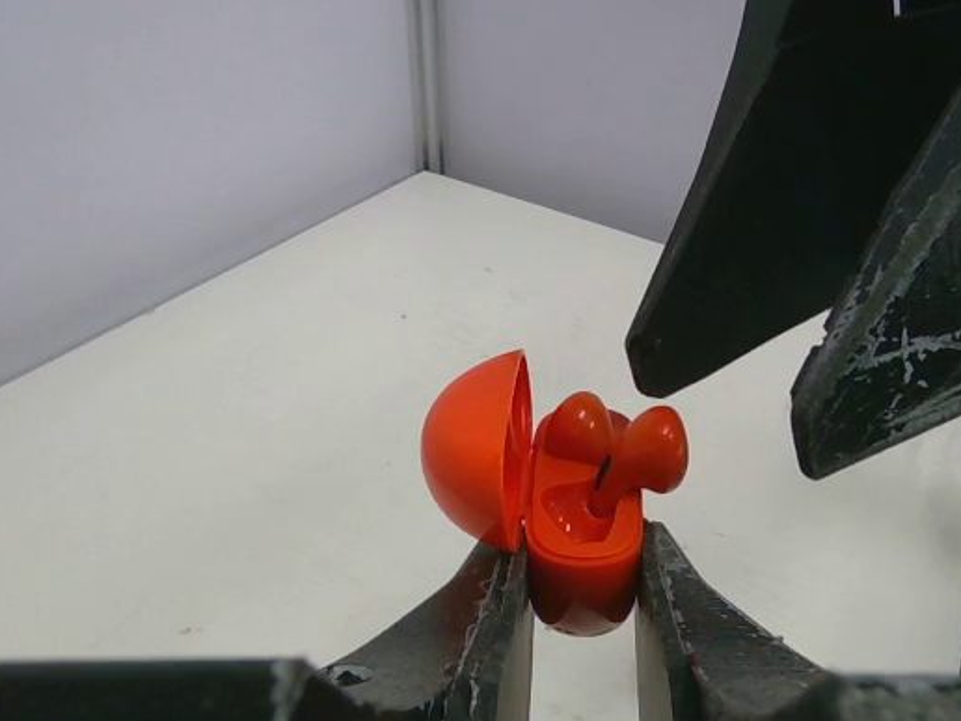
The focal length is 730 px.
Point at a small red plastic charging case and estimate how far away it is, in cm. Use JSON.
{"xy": [498, 481], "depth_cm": 11.6}
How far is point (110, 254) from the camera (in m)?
0.620
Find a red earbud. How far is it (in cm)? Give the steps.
Position in the image: (650, 457)
Edges: (600, 473), (687, 439)
Apparent size = sqrt((687 - 600)**2 + (473 - 439)**2) = 93 px
Actual size ~ 1.7 cm
Depth = focal length * actual size / apparent size = 730 * 1.7 / 93 = 13.3 cm
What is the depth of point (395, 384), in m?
0.597
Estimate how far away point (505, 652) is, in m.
0.084
